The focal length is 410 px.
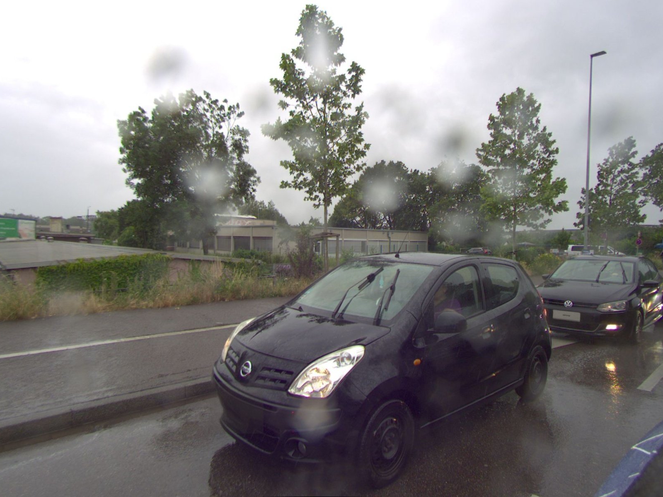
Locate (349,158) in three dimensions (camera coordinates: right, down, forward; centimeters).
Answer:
(53, -268, 1262)

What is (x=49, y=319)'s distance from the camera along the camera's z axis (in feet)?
21.1

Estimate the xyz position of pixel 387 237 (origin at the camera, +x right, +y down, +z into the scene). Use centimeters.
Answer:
(804, -157, 6007)

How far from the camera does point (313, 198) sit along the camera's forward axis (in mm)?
13389

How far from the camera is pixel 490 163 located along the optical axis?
2079 cm

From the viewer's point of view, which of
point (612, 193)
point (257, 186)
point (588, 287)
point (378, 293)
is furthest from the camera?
point (257, 186)

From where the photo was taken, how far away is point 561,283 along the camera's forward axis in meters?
7.24

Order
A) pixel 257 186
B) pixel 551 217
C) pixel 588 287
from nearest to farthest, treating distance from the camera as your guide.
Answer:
1. pixel 588 287
2. pixel 551 217
3. pixel 257 186

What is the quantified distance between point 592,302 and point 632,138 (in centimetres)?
2584

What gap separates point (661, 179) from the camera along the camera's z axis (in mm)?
52745

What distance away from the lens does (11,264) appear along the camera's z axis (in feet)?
50.3

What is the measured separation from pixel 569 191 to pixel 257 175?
25443 millimetres

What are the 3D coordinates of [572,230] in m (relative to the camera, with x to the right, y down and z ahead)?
(39.63, -2.85, 69.52)

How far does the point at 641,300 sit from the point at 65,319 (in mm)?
9387

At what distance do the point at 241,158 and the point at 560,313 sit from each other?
34.1 m

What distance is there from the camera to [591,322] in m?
6.85

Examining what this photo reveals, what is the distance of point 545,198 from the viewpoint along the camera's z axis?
740 inches

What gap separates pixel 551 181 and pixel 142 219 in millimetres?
29166

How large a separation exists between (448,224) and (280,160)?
5134 centimetres

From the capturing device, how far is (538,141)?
66.0ft

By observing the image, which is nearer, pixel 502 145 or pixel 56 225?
pixel 502 145

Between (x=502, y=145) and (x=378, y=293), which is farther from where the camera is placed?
(x=502, y=145)

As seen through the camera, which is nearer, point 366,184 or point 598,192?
point 598,192
